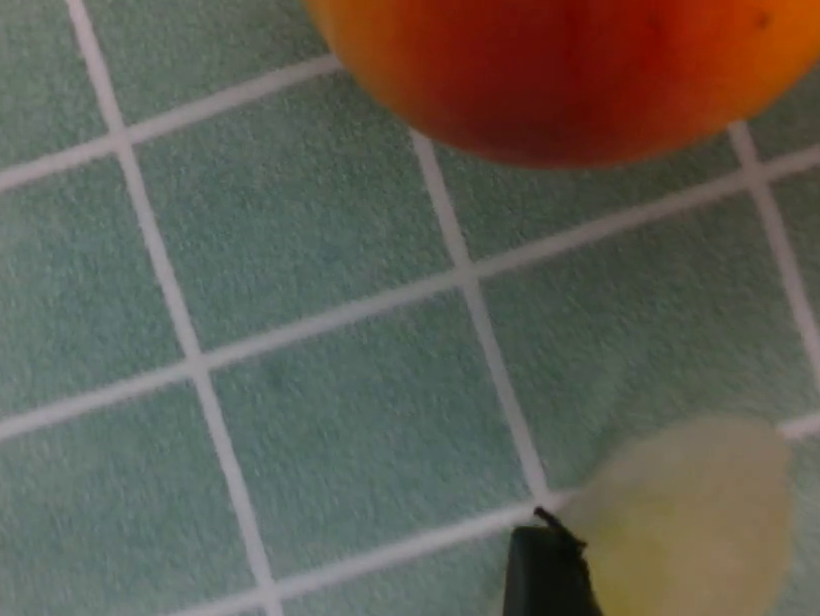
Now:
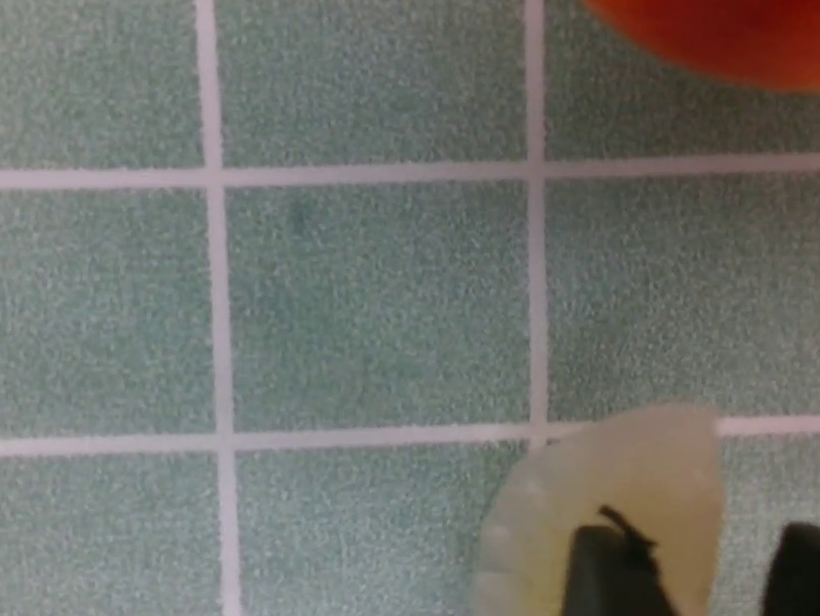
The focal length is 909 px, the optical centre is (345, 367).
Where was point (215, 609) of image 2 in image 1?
out of view
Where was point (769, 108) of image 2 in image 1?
[658, 157]
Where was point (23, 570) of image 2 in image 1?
out of view
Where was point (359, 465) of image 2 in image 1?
[391, 578]
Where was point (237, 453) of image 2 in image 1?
[282, 601]
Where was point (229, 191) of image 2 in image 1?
[212, 372]
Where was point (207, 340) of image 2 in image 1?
[228, 506]
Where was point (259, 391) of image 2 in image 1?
[285, 537]
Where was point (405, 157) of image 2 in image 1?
[350, 299]
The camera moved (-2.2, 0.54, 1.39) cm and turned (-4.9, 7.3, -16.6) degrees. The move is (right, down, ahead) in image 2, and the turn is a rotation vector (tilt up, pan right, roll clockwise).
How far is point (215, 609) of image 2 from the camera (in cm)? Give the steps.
Match in image 1: out of view, so can't triangulate
Depth by eye ≈ 14.0 cm
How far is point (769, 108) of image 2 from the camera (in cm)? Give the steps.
Match in image 1: (658, 157)
Lens distortion: small
With the camera's turn undone = (658, 157) rotated by (4.9, -7.3, 16.6) degrees = (596, 165)
Disparity in x = 596 - 769 = -173 px
Pixels from centre = 596 - 345 = 251 px
Depth = (focal length × move right - pixels from centre × move ahead) / disparity = (909 × (-2.2) - 251 × 1.39) / (-173) = (-1999.8 - 348.89) / (-173) = -2348.69 / (-173) = 13.6 cm
